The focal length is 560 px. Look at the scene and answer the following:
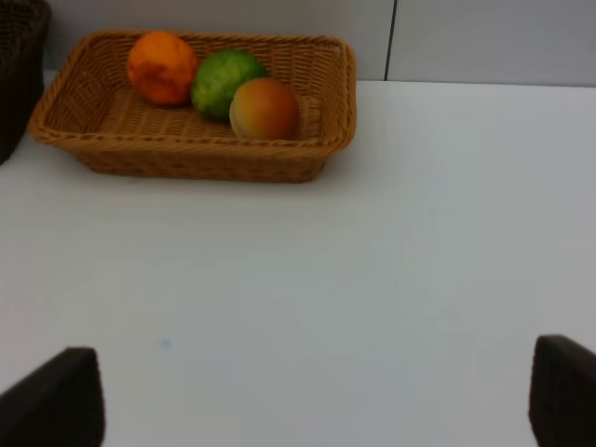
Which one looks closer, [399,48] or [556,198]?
[556,198]

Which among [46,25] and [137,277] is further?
[46,25]

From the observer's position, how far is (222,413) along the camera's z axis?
15.56 inches

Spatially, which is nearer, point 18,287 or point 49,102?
point 18,287

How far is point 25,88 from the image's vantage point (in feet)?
1.868

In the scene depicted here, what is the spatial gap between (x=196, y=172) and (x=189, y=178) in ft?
0.053

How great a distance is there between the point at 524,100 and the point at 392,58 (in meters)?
0.160

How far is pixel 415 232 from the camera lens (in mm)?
513

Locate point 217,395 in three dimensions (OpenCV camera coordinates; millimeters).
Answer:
(-57, 120, 404)

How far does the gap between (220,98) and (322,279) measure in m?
0.220

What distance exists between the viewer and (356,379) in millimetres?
412

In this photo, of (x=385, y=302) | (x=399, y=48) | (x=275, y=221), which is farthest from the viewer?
(x=399, y=48)

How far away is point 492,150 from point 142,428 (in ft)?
1.418

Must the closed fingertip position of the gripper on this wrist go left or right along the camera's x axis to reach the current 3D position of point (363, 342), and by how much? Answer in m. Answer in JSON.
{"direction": "right", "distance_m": 0.047}

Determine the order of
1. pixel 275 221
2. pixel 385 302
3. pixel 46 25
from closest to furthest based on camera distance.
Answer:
pixel 385 302 → pixel 275 221 → pixel 46 25

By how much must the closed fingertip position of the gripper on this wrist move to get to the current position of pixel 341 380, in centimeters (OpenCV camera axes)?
(2.8, 8.1, 29.2)

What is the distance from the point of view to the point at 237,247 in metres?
0.501

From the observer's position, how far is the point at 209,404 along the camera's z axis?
399 mm

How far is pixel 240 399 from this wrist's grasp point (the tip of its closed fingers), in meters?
0.300

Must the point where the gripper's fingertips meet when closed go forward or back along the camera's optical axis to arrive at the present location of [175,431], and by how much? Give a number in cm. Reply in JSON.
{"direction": "forward", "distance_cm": 26.7}

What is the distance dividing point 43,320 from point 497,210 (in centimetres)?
40.8

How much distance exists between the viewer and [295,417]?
15.47 inches

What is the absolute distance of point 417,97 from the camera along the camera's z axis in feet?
2.166

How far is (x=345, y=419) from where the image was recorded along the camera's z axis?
0.392 m

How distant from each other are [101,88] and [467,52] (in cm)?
41.4

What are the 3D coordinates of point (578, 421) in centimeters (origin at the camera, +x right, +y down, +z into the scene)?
(5.0, 3.4, 10.0)

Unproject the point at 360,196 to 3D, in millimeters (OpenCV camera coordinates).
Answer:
(62, -31, 546)
